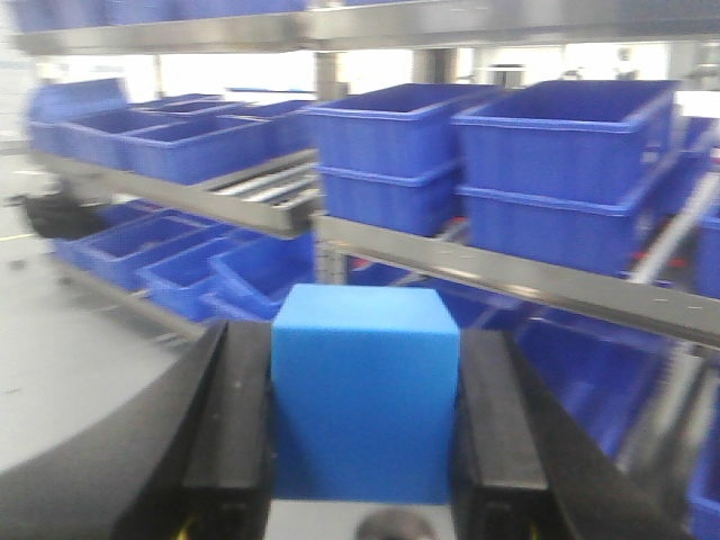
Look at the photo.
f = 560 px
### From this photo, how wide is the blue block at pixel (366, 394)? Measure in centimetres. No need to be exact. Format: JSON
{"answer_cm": 3}

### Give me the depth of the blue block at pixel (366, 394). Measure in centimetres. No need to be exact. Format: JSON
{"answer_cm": 10}

